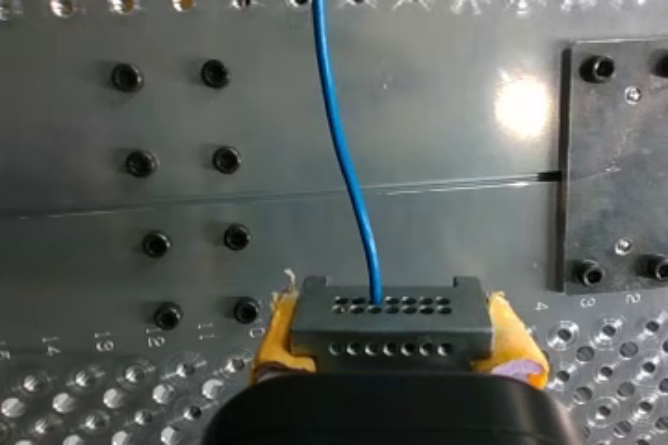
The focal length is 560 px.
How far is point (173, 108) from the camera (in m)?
0.20
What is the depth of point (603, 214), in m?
0.23
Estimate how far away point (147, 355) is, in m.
0.23
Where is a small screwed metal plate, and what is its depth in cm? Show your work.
Position in the image: (628, 162)
Endpoints: (617, 292), (631, 39)
Span in the image = sqrt((631 - 617)^2 + (292 - 39)^2) = 253 px
True span: about 10.0 cm
Distance = focal length * true span / span in the image = 560 * 10.0 / 253 = 22.1 cm
